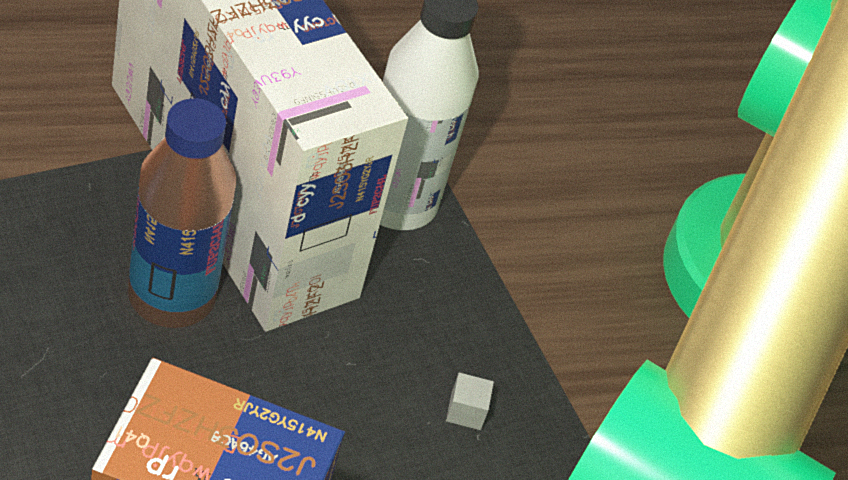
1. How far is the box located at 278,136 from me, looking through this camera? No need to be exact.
954 mm.
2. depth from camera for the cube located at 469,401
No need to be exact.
1025 mm.
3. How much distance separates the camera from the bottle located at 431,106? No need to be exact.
1036 mm.
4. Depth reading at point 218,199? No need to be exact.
970 mm.
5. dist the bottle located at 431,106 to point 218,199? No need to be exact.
141 mm.
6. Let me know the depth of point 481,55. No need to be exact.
1229 mm.
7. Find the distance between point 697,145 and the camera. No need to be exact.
1214 mm.
